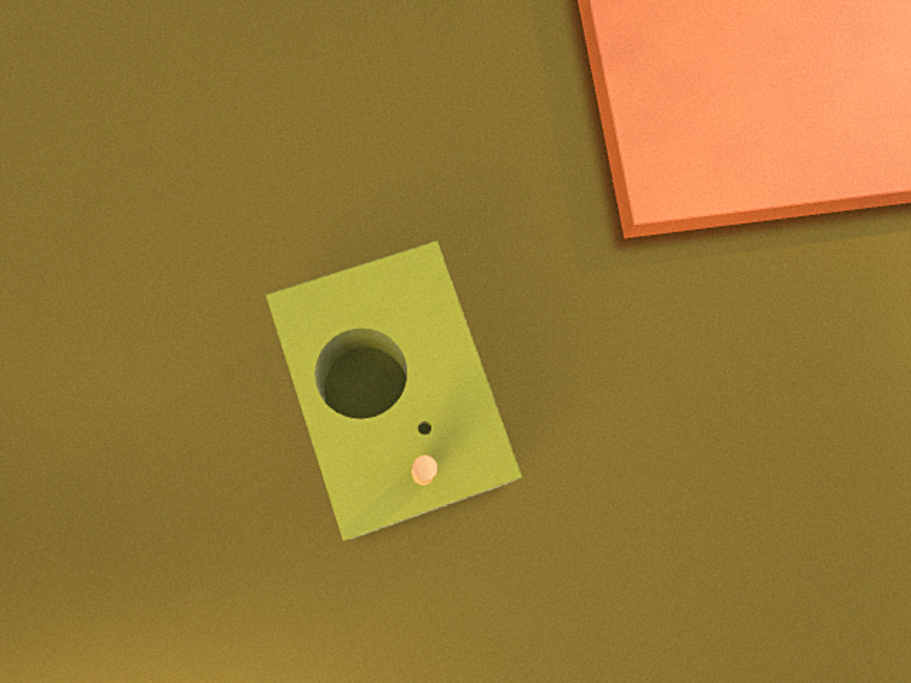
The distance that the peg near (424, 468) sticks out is 26 mm.
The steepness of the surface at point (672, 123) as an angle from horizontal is 0°.
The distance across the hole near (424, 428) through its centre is 4 mm.
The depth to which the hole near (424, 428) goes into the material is 5 mm.
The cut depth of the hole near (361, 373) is 30 mm.
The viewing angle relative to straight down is 12°.
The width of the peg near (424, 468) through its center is 7 mm.
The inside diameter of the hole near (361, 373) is 28 mm.
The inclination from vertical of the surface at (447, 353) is 90°.
